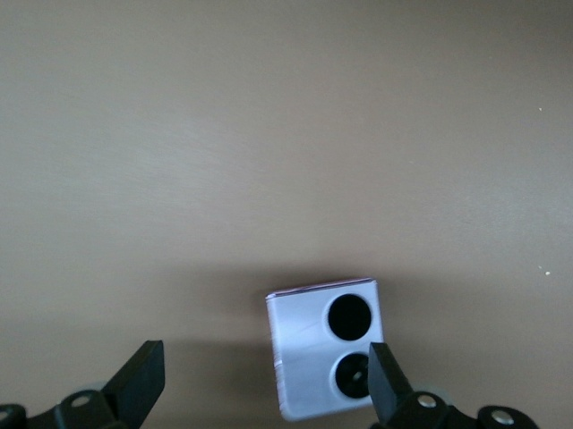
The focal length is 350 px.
Q: Estimate the distance that separates the spot at (233, 210) and the lilac-white phone at (324, 347). (Unit: cm) A rough figure will do. Just the number.
A: 11
Q: please estimate depth for the spot at (559, 126)
(Unit: cm) A rough figure will do. Just the number.
A: 28
Q: What is the distance between the spot at (164, 257) and the spot at (31, 56), measured point to point in cm? A rough figure will do. Just the number.
A: 16
Q: Work out which of the spot at (31, 56) and the lilac-white phone at (324, 347) is closer to the camera.
A: lilac-white phone at (324, 347)
